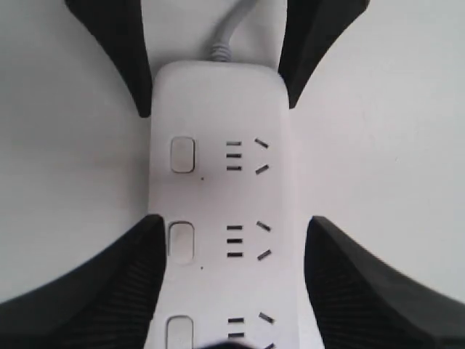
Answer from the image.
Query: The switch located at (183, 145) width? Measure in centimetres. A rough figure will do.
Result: I'd say 1cm.
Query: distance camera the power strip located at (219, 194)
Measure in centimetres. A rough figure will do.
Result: The power strip located at (219, 194) sits about 17cm away.
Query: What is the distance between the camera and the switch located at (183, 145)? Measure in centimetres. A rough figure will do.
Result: The switch located at (183, 145) sits about 17cm away.
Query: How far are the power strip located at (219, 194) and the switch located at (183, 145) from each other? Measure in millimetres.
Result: ~29mm
